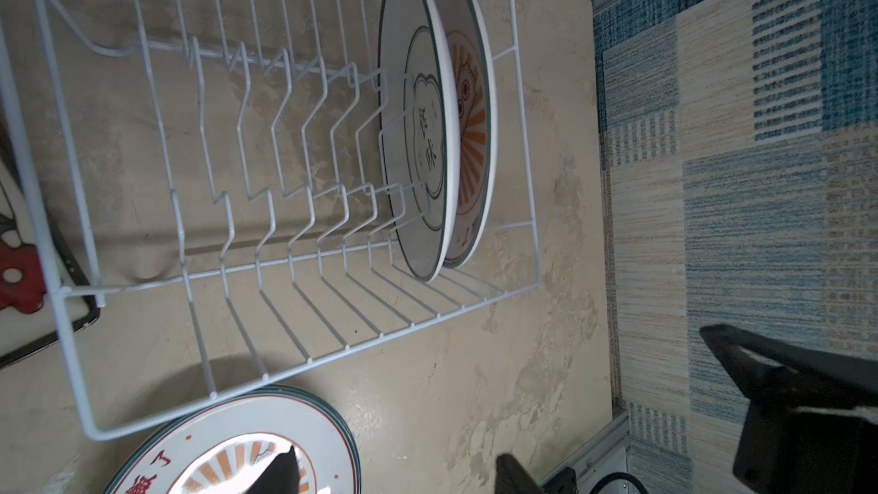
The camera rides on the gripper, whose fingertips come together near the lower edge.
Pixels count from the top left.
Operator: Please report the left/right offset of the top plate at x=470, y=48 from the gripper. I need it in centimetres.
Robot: Right by 3.9cm
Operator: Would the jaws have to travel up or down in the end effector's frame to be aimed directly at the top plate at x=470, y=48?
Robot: Up
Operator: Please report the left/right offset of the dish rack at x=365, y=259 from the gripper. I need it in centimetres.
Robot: Left by 3.4cm
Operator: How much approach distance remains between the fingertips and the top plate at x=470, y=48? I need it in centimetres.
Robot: About 15.9cm
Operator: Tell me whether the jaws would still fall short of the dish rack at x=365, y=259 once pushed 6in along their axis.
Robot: Yes
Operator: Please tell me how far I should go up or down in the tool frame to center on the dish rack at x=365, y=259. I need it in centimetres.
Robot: Down by 4.9cm
